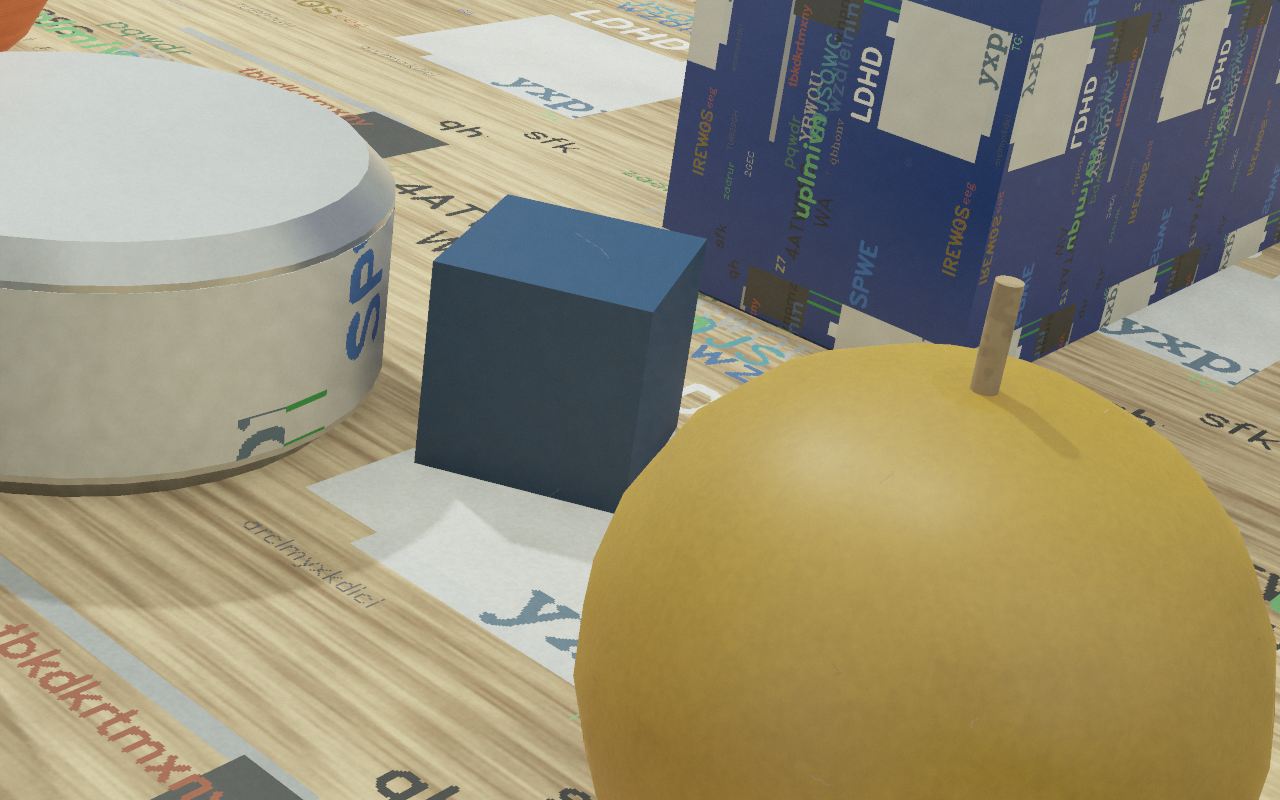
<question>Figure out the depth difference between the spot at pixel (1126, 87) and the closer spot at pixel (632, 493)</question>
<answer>Approximately 13.4 cm</answer>
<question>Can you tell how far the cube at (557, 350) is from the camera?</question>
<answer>Approximately 24.4 cm</answer>
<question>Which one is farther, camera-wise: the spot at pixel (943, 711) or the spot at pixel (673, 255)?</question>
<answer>The spot at pixel (673, 255)</answer>
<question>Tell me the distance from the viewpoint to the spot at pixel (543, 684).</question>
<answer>Approximately 21.4 cm</answer>
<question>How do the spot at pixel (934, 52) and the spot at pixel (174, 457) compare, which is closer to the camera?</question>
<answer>The spot at pixel (174, 457)</answer>
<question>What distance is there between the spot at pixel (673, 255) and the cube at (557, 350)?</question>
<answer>Approximately 2.4 cm</answer>
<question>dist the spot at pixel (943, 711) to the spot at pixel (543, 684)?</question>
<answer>Approximately 8.0 cm</answer>
